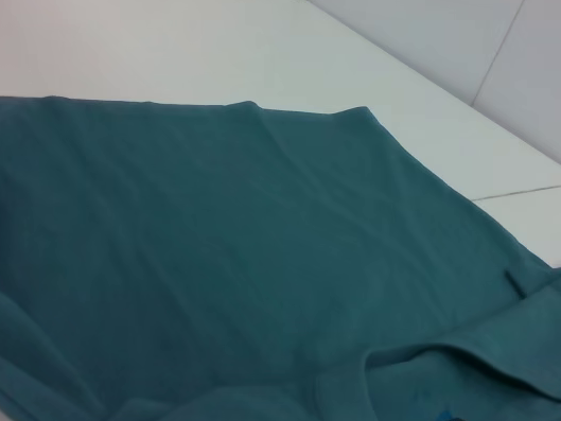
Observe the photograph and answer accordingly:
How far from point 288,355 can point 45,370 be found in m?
0.129

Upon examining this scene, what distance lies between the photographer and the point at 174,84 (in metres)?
0.633

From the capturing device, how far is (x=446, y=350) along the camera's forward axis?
1.330ft

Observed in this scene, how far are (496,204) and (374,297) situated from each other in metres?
0.269

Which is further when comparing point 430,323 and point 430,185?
point 430,185

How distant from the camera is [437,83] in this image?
956mm

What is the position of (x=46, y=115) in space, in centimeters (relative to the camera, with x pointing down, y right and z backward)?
(-7.3, -17.8, -49.5)

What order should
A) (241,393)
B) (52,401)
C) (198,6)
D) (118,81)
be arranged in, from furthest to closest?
(198,6) → (118,81) → (241,393) → (52,401)

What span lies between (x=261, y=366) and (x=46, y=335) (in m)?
0.111

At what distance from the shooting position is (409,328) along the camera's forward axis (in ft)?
1.375

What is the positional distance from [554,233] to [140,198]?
1.331 feet

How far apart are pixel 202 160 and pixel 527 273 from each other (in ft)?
0.910

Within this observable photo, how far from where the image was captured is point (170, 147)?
518mm

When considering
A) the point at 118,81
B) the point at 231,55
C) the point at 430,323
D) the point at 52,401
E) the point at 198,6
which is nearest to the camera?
the point at 52,401

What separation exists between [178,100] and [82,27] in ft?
0.530

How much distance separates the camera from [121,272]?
0.374 meters

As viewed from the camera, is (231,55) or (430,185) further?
(231,55)

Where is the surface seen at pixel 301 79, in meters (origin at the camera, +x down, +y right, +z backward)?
(-0.157, 0.025, -0.770)

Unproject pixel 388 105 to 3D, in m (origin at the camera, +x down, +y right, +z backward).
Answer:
(-0.129, 0.133, -0.793)

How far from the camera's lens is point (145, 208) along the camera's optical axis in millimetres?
436

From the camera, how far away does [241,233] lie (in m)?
0.447

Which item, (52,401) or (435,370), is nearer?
(52,401)

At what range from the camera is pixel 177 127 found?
1.810 ft
